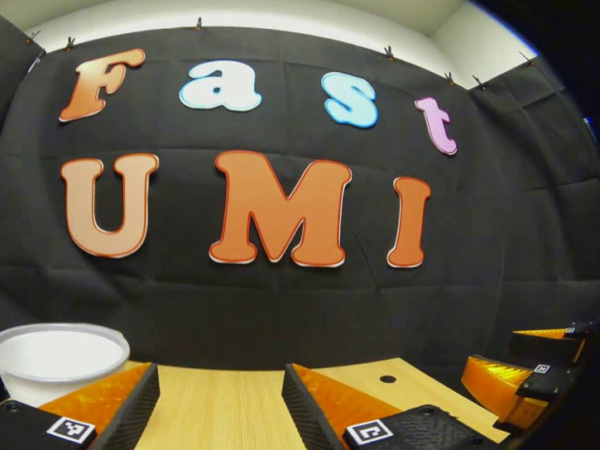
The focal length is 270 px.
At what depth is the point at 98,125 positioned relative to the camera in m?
0.565

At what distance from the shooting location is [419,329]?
799 mm

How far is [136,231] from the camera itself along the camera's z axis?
576 millimetres

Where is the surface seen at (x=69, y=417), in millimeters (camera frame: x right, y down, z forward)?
(-71, 76, 40)

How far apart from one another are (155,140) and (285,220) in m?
0.434

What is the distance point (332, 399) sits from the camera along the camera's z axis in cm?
9.4

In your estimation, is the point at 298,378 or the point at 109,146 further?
the point at 109,146

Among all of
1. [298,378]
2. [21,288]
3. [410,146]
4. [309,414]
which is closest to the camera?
[309,414]

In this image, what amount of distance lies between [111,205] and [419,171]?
0.940 m

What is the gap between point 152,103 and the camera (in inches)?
24.35

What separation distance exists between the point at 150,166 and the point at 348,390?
685 mm

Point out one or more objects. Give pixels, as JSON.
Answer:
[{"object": "white garbage bin", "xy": [56, 360]}]

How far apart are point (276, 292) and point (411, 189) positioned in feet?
1.774

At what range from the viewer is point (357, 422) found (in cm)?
7.1

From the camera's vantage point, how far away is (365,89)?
0.803 meters

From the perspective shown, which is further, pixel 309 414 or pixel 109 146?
pixel 109 146

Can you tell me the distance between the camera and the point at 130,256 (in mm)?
561

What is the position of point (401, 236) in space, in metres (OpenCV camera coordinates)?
(0.312, 0.034, 0.763)
